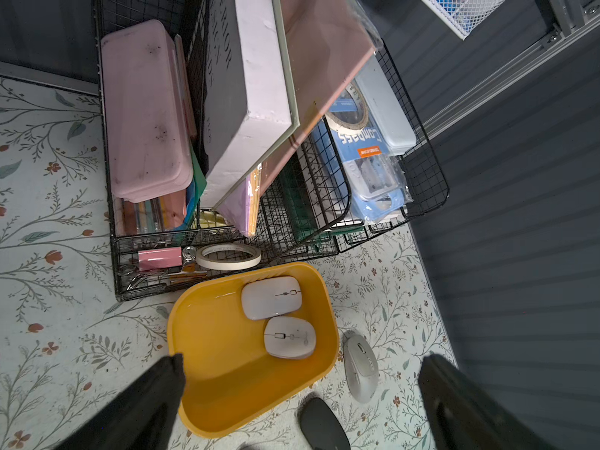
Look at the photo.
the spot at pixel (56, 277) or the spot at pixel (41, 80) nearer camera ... the spot at pixel (56, 277)
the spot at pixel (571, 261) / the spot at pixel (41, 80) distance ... 972 mm
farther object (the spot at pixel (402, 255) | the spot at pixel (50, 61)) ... the spot at pixel (402, 255)
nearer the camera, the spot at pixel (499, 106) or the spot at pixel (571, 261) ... the spot at pixel (571, 261)
